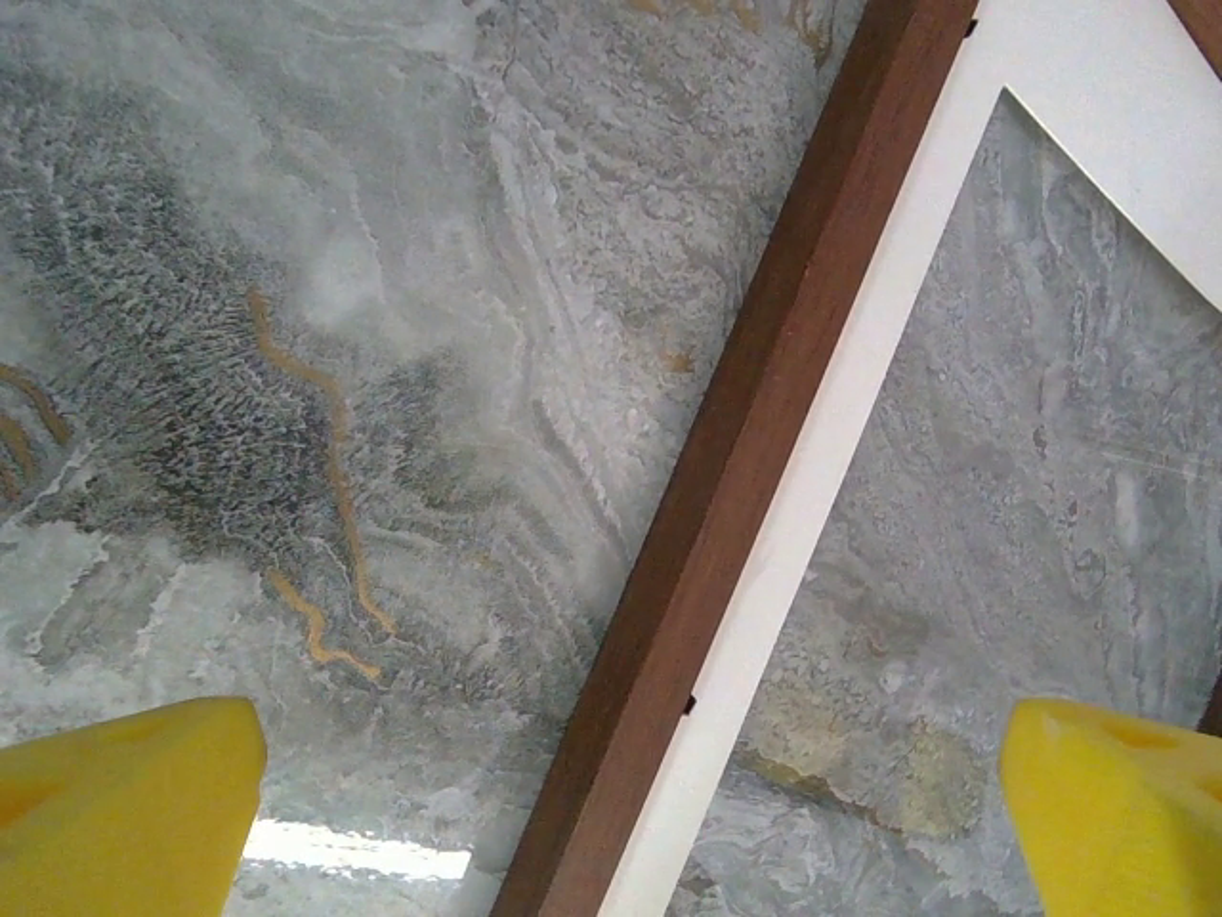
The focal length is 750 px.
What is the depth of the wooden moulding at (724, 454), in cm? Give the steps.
Real size: about 2.0 cm
Endpoints: (688, 439), (779, 477)
Apparent size = sqrt((779 - 688)^2 + (477 - 439)^2) = 99 px
Distance = focal length * real size / apparent size = 750 * 2.0 / 99 = 15.2 cm
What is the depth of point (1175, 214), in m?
0.228
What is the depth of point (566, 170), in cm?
13.3
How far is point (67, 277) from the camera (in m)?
0.103
